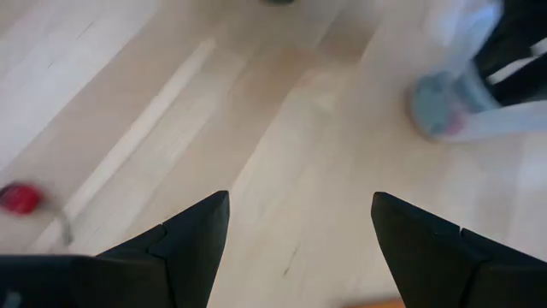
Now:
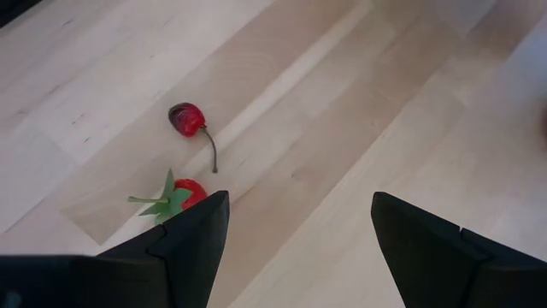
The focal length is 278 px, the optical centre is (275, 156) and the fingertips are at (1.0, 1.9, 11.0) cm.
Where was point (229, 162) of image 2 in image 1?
[85, 227]
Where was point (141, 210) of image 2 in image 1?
out of view
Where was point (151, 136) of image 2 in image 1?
out of view
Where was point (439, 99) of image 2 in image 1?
[304, 111]
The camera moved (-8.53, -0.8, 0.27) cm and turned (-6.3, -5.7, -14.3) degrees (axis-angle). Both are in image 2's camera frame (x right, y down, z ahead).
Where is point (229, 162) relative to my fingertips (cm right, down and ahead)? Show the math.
Same point in image 1: (85, 227)
Lens distortion: small
Without the rotation = (85, 227) rotated by (6.3, 5.7, 14.3) degrees = (118, 150)
Parallax in x = 118 - 229 = -111 px
Pixels from centre = 118 - 275 = -157 px
Depth = (focal length * move right - pixels from centre * move ahead) / parallax = (278 * (-8.53) - (-157) * 0.27) / (-111) = (-2371.34 - (-42.39)) / (-111) = -2328.95 / (-111) = 21.0 cm
Right of the camera = (x - centre x) * depth / focal length = (229 - 275) * 21.0 / 278 = -3.5 cm
Down from the camera = (y - centre y) * depth / focal length = (162 - 156) * 21.0 / 278 = 0.5 cm
From the fingertips = (right, down, depth) - fingertips = (-3.5, 0.5, 21.0) - (1.0, 1.9, 11.0) = (-4.5, -1.4, 10.0) cm
Between the fingers? no
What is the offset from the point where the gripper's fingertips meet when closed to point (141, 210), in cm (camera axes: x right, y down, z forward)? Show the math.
Same point in image 1: out of view, so can't triangulate
Depth: about 19.0 cm
Right of the camera = (x - centre x) * depth / focal length = (141 - 275) * 19.0 / 278 = -9.2 cm
Down from the camera = (y - centre y) * depth / focal length = (210 - 156) * 19.0 / 278 = 3.7 cm
From the fingertips = (right, down, depth) - fingertips = (-9.2, 3.7, 19.0) - (1.0, 1.9, 11.0) = (-10.2, 1.8, 8.0) cm
Between the fingers? no
